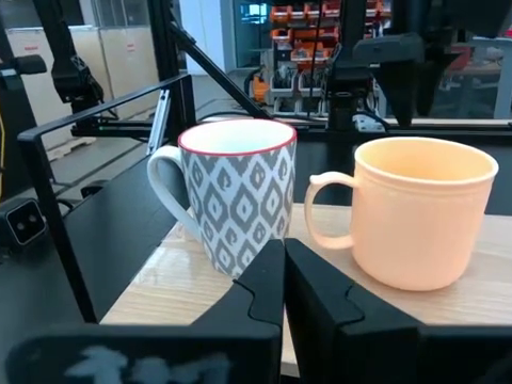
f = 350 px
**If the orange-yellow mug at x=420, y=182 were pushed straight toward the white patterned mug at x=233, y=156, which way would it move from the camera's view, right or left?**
left

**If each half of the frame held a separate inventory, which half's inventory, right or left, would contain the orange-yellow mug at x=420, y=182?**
right

